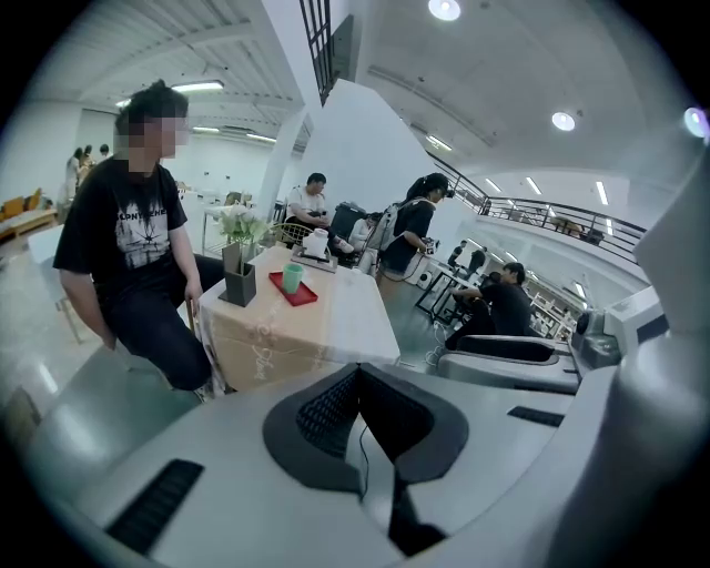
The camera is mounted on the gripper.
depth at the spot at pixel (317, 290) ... 64.8 cm
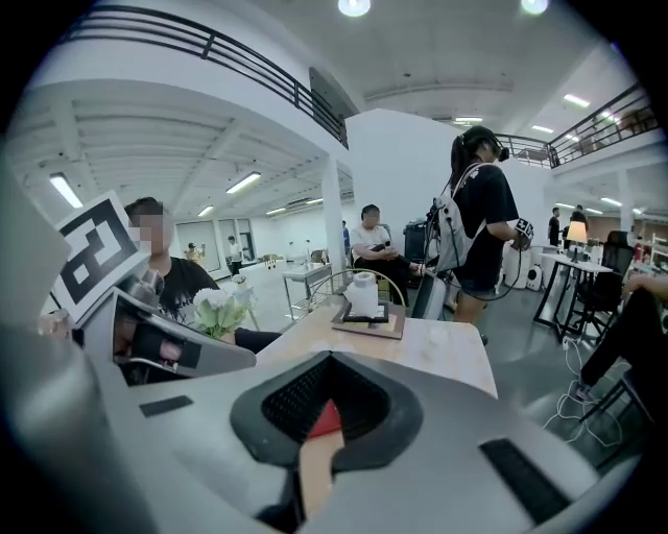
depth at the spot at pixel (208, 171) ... 210.7 cm
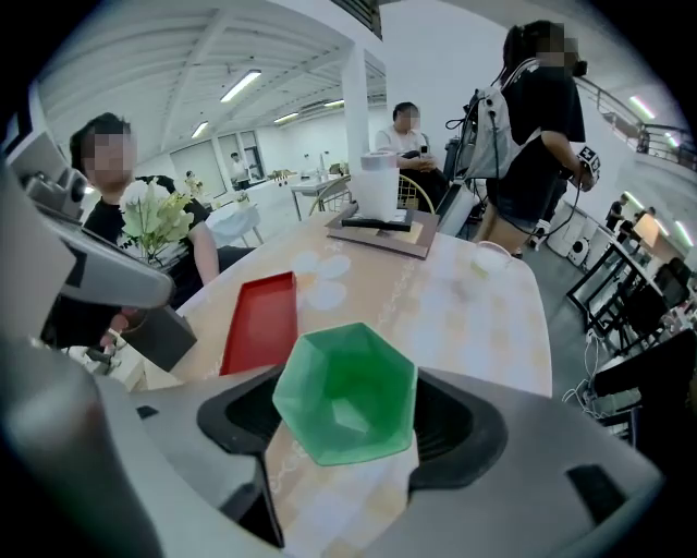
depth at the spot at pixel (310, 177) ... 449.6 cm
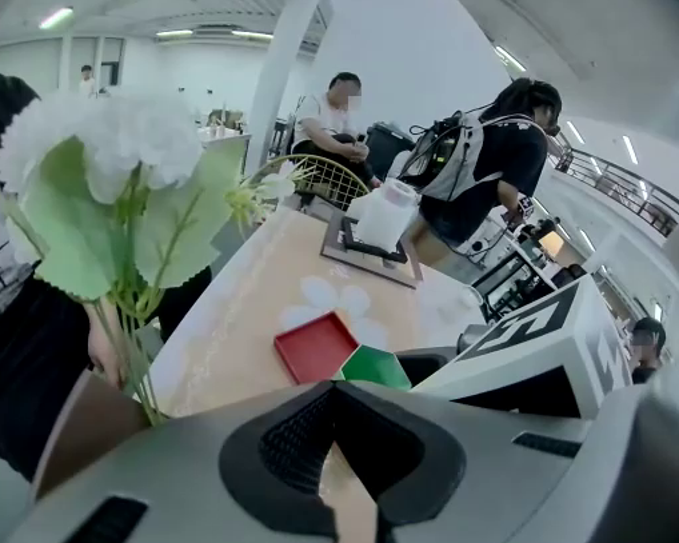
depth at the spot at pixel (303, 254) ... 39.4 cm
